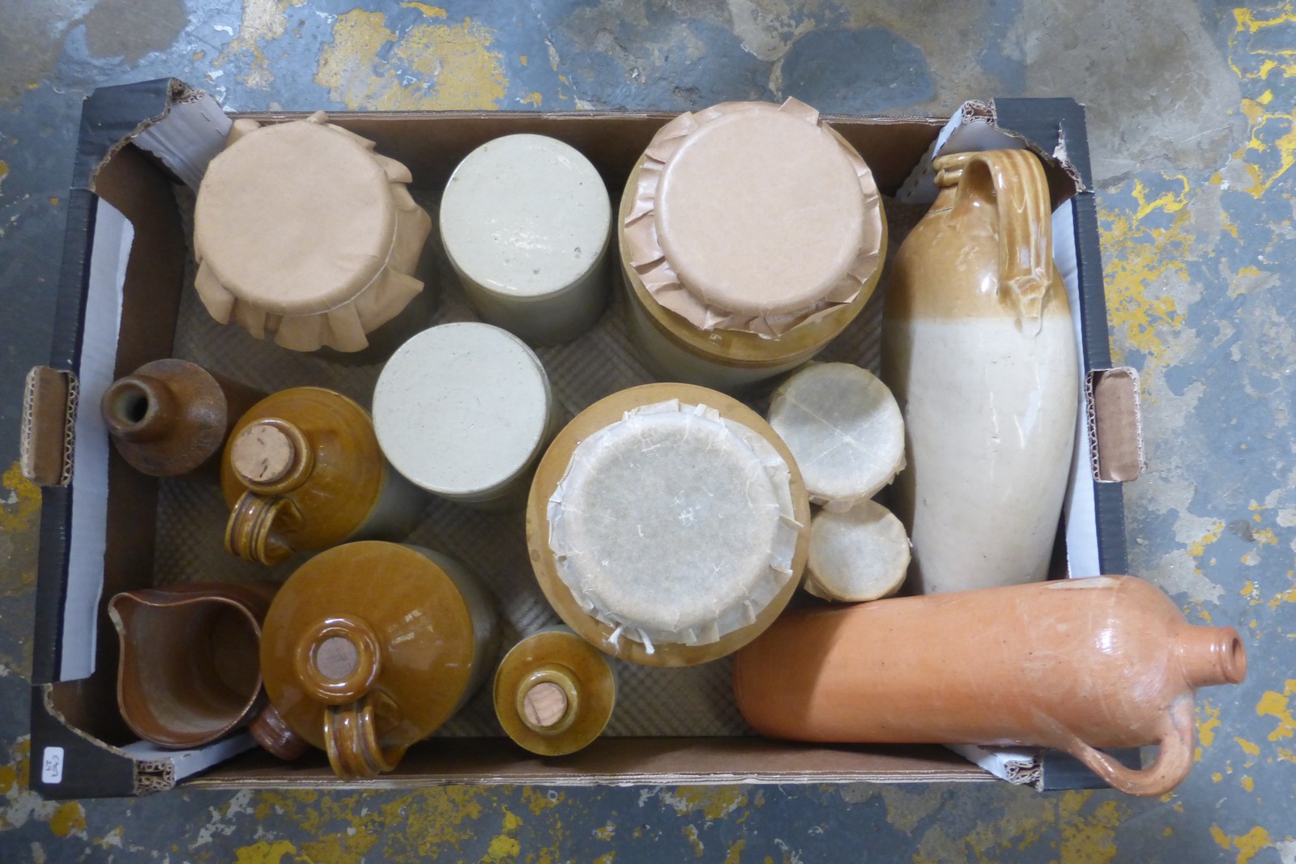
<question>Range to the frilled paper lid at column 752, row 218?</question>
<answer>About 51.0 cm from the camera.</answer>
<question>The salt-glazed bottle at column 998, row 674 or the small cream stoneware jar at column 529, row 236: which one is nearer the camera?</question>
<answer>Closer: the salt-glazed bottle</answer>
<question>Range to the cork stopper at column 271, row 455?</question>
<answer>It's 49.4 cm away.</answer>
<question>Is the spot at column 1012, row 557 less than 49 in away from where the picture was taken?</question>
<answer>yes</answer>
